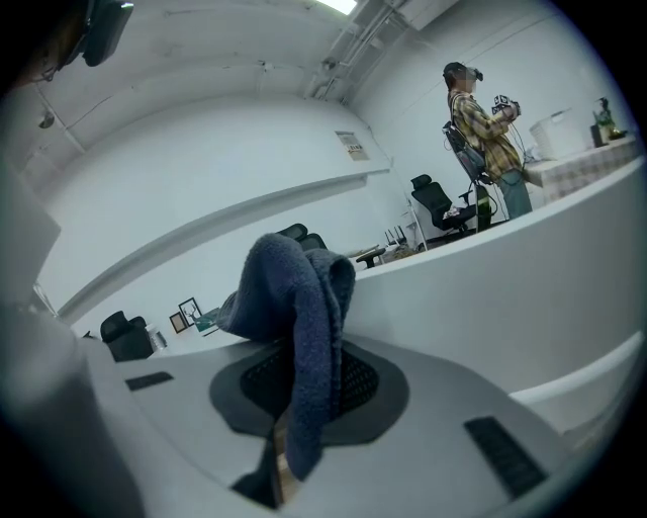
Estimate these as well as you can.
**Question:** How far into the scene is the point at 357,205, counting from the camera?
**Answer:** 6.2 ft

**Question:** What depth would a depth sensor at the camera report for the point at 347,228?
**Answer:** 5.8 ft

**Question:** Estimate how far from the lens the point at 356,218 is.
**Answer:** 6.1 ft

